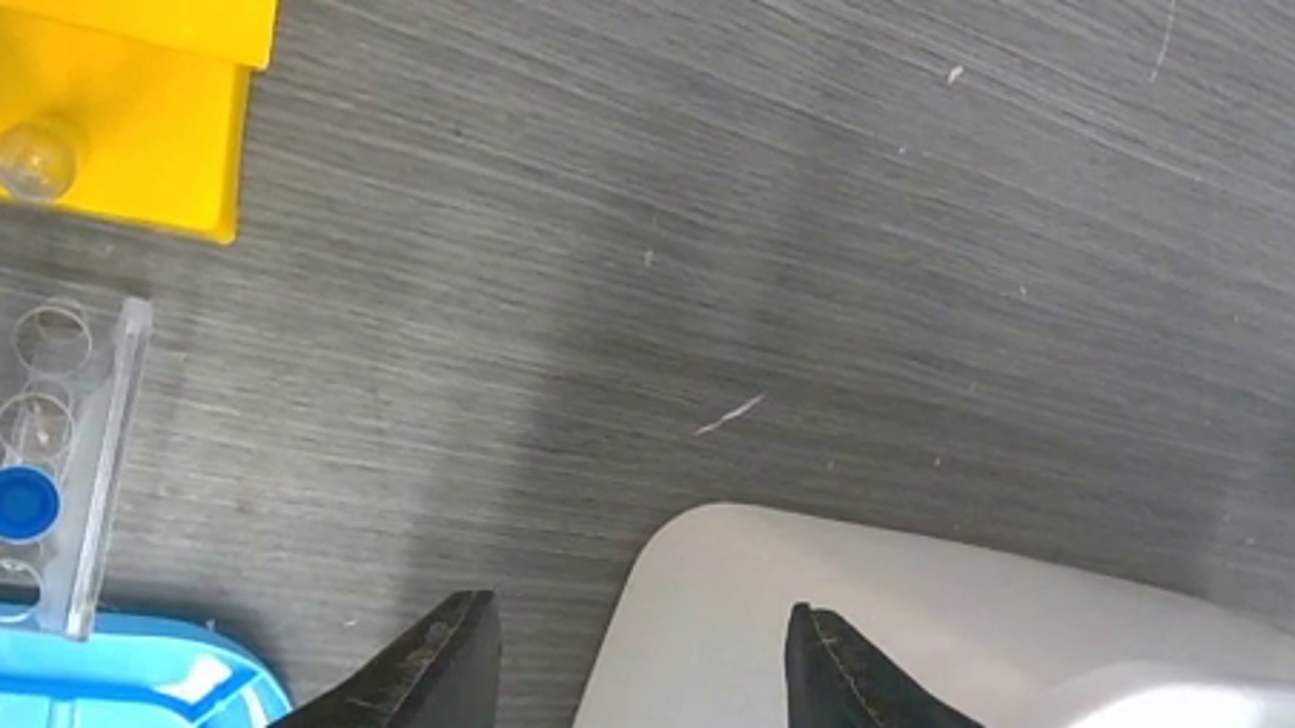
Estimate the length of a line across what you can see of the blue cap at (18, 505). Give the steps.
Physical size ≈ 1.3 cm
Edges: (18, 468), (18, 540)
Apparent size = 540 − 468 = 72 px
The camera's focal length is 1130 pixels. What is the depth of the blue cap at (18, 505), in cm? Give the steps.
Depth = focal length × physical size ÷ apparent size = 1130 × 1.3 ÷ 72 = 20.4 cm
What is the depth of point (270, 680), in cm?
29.8
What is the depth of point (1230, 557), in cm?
45.8
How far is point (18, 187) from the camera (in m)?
0.179
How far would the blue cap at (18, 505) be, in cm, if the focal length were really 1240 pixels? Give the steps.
Depth = focal length × physical size ÷ apparent size = 1240 × 1.3 ÷ 72 = 22.4 cm
